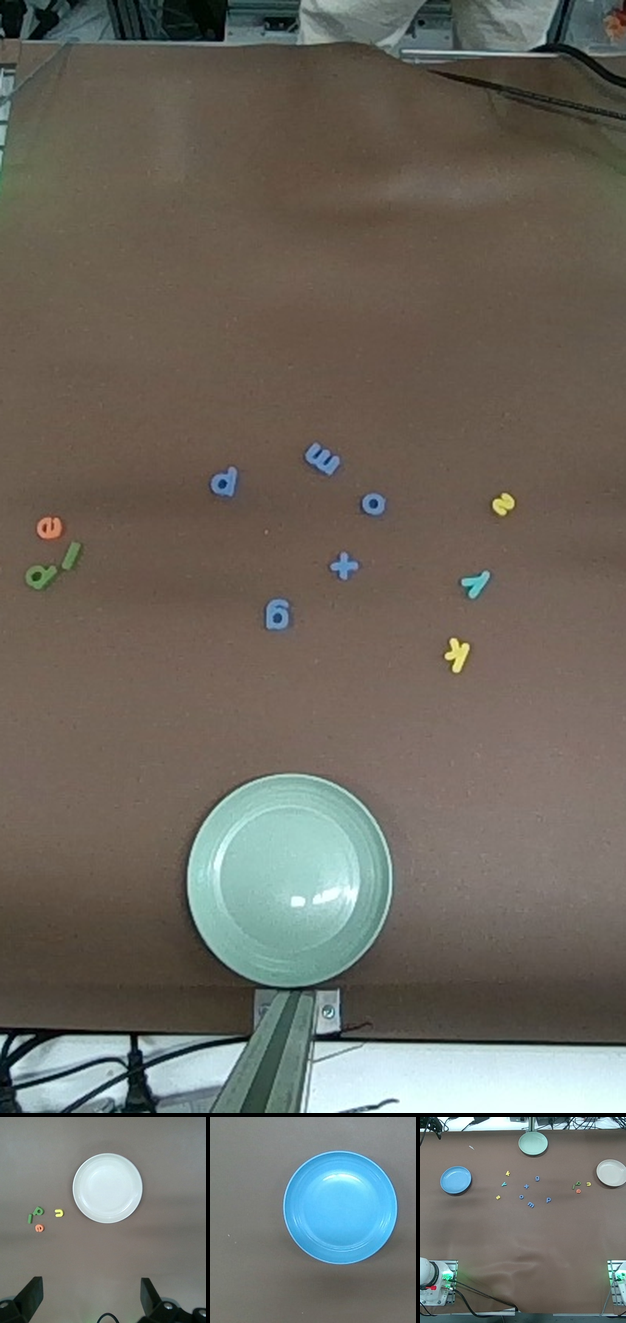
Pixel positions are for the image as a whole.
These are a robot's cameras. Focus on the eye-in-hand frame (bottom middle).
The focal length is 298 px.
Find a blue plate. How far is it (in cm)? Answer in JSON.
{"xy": [340, 1207], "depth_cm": 53.5}
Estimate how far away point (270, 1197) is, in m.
0.541
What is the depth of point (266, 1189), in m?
0.538
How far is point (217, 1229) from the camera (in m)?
0.551
